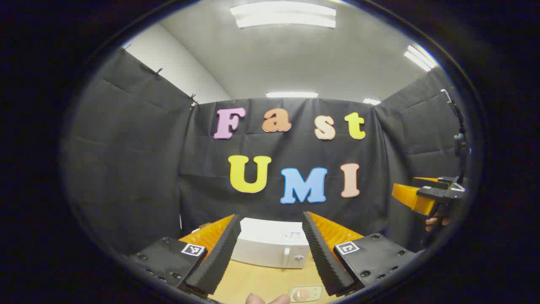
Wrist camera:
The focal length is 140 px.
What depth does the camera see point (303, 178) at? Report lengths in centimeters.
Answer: approximately 102.9 cm
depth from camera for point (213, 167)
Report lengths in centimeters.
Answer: approximately 108.2 cm
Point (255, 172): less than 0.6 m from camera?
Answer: no
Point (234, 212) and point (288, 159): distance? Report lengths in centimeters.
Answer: approximately 66.7 cm
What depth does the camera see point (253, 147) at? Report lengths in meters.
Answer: approximately 1.128 m
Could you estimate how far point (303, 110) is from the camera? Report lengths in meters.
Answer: approximately 1.183 m
